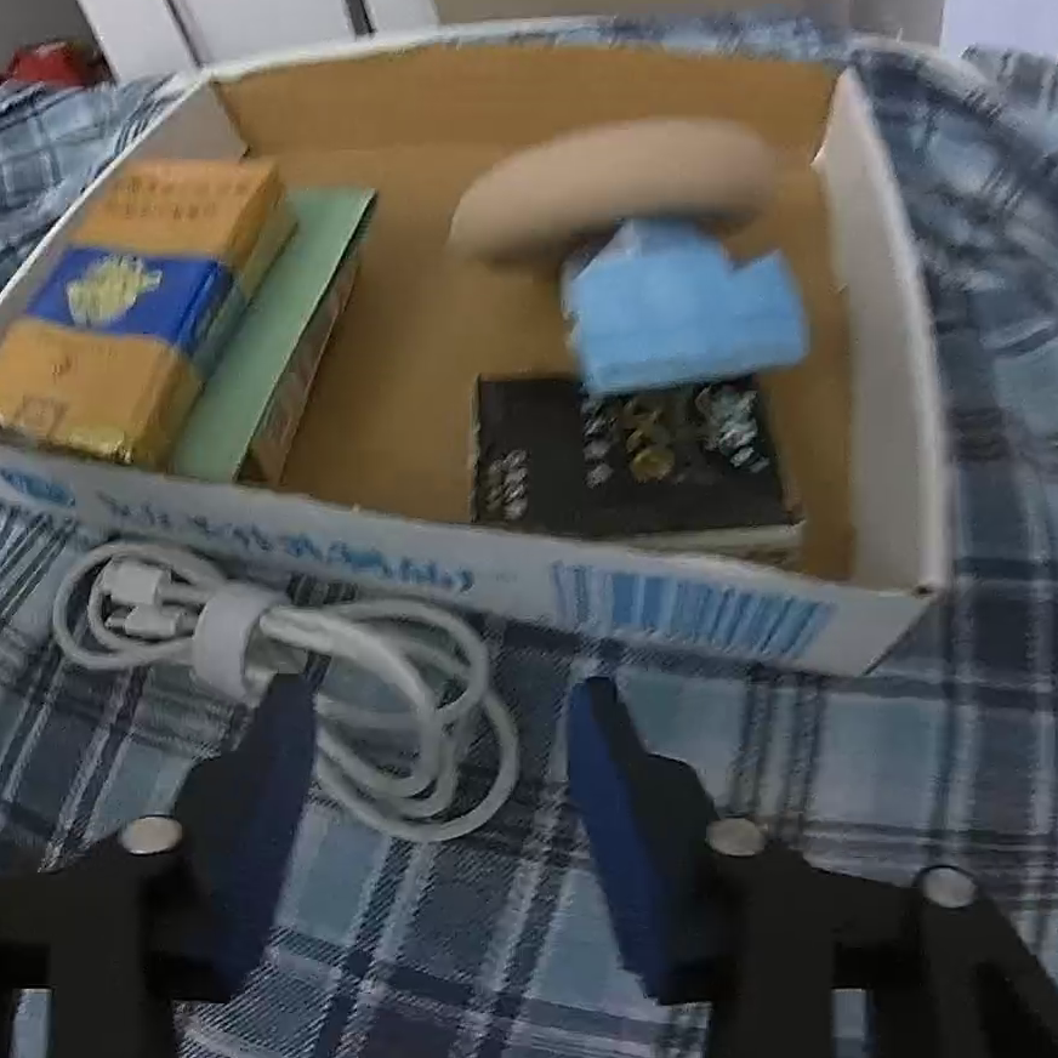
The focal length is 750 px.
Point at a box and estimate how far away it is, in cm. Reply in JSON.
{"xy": [404, 117], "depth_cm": 25.2}
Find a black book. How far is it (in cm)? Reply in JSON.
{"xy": [660, 467], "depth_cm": 14.0}
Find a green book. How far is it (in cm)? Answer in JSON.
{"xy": [242, 424], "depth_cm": 16.1}
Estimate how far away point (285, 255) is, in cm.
18.5
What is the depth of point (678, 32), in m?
0.290
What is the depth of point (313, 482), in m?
0.184
